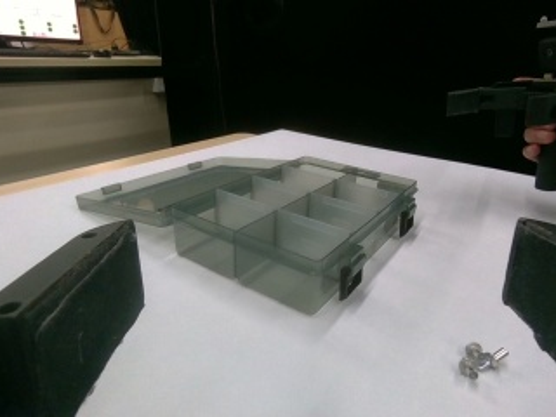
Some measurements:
Of the spot at (x=496, y=99) and the spot at (x=223, y=397), which sits deeper in the scene?
spot at (x=496, y=99)
Which is nearer to the camera, would you say: the spot at (x=235, y=202) or the spot at (x=120, y=398)?
spot at (x=120, y=398)
The spot at (x=353, y=132) is less than 50 cm from camera, true?
No
Who's closer to the camera, the spot at (x=542, y=261) or the spot at (x=412, y=183)?
spot at (x=542, y=261)
How far do you reckon the spot at (x=412, y=183) is from the spot at (x=353, y=132) (centimetres)? Roughly is fine. Leave out the unit.
61
